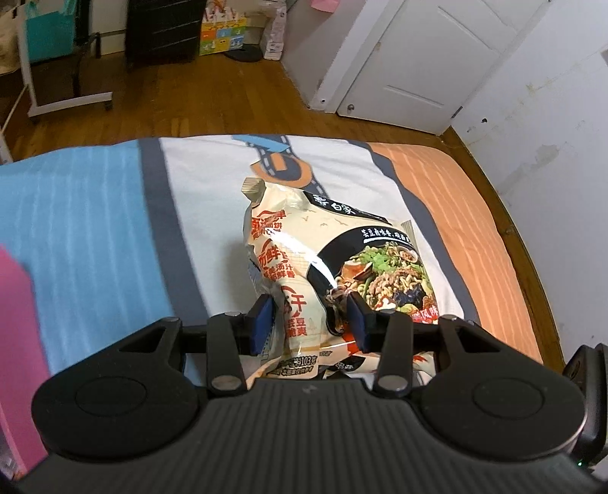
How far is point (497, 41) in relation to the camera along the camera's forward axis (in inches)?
37.29

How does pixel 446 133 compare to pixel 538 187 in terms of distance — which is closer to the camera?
pixel 538 187

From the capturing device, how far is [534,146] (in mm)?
1096

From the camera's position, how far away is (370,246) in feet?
0.57

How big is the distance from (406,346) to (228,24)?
1.53 metres

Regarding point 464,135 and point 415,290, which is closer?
point 415,290

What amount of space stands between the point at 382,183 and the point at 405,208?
4.9 cm

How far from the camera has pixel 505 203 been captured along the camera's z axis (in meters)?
1.34

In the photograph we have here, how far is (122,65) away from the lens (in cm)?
92.8

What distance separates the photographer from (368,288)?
0.16 meters

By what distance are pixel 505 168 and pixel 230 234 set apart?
1.62 metres

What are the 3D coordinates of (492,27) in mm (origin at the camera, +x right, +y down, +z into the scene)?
(900, -1004, 865)

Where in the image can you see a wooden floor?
(190, 99)

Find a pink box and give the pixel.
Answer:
(15, 323)

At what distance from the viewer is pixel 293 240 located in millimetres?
159

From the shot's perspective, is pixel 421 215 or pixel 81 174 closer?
pixel 81 174

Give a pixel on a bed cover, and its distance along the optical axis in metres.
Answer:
[114, 228], 0.232 metres

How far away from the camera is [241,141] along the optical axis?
0.36m

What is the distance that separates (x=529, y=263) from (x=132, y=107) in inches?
80.42

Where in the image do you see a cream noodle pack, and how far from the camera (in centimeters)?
[304, 266], 15.2 centimeters

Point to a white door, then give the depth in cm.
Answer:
(426, 65), 106.7 cm

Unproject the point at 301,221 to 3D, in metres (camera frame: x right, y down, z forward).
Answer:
(-0.003, -0.008, 0.166)
